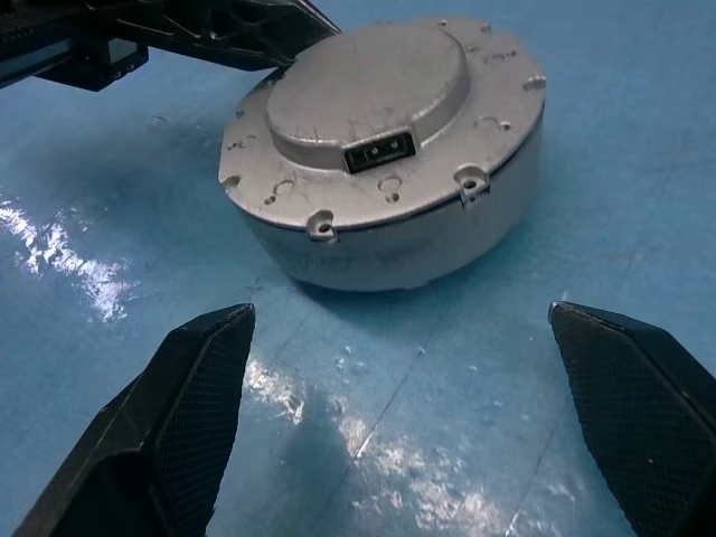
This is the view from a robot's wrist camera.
> Does the motor housing measure wider than 60 millimetres across? (yes/no)
Yes
> Edge to edge, how wide is the lid? Give it in mm. Tell me briefly.
Approximately 88 millimetres.
